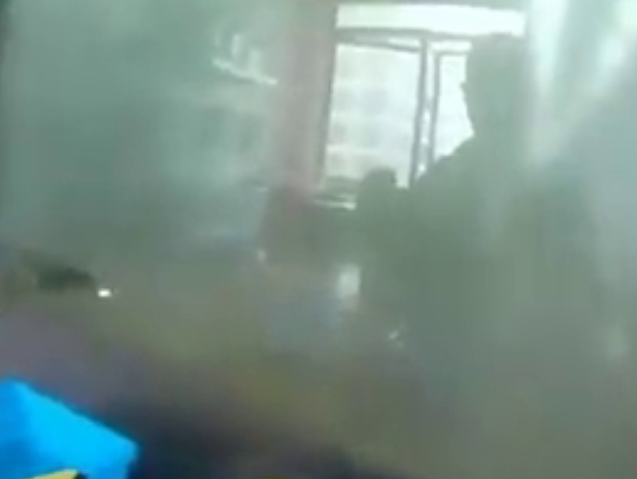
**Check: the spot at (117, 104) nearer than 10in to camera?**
no

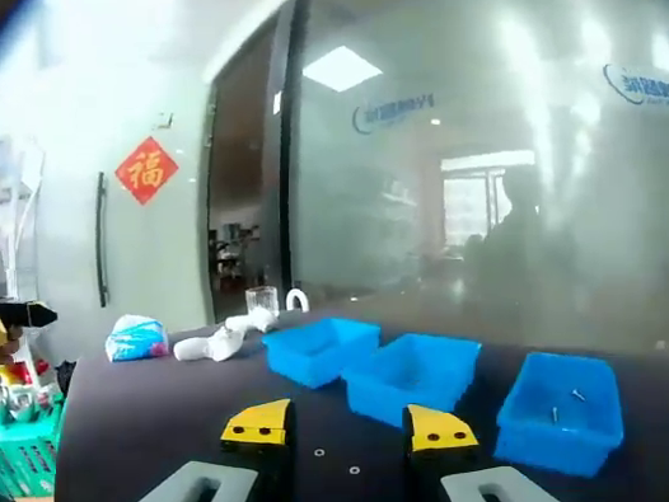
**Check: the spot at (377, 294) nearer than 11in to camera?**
no

